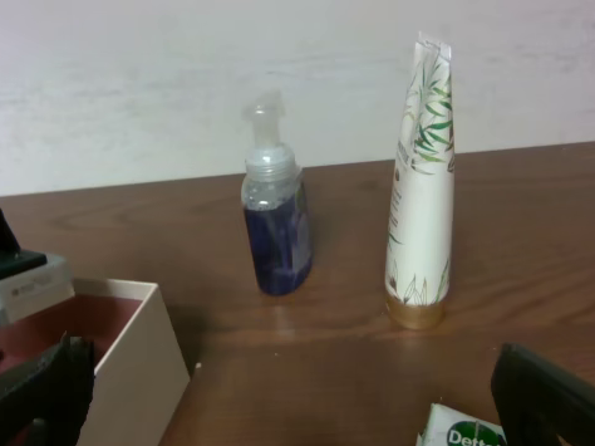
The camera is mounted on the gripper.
Horizontally, the bottle near (x=274, y=195) is offset from the gripper to the left.
In the plane at right angles to the fingers, the tool must move to align with the small green-and-white Dettol packet by 8.9 cm to the right and 12.0 cm down.
